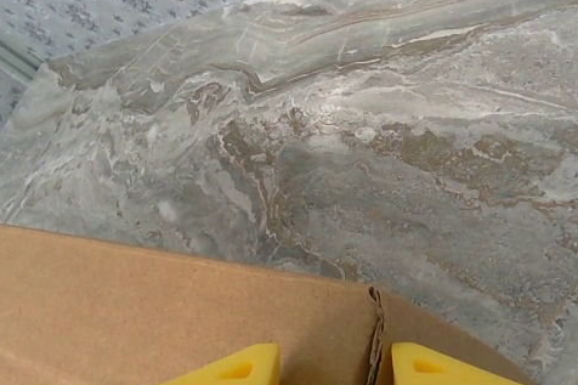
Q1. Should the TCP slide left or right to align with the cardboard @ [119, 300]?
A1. left

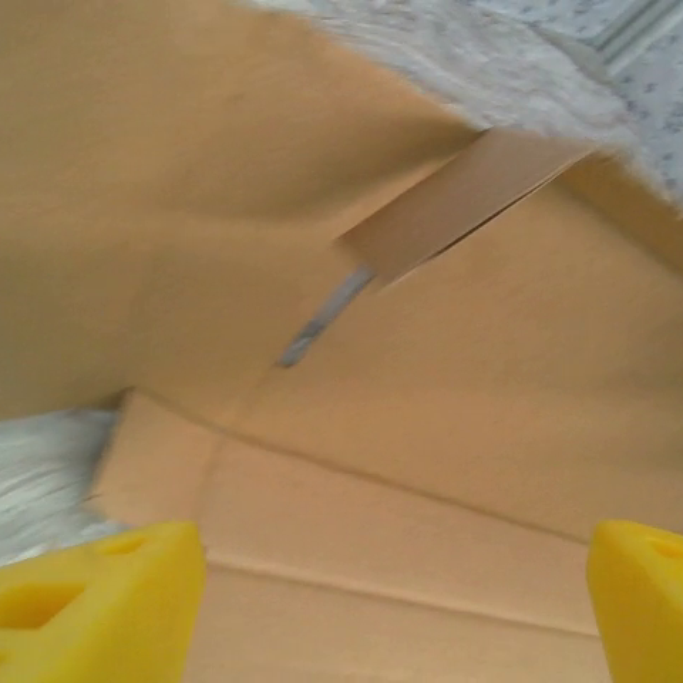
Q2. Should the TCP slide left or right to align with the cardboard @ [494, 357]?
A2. right

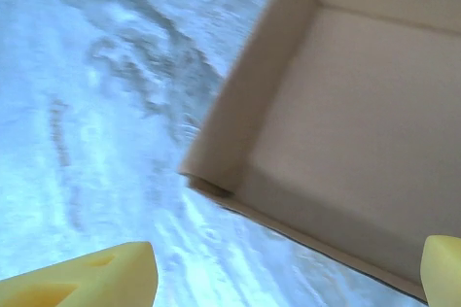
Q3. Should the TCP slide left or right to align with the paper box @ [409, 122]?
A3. right

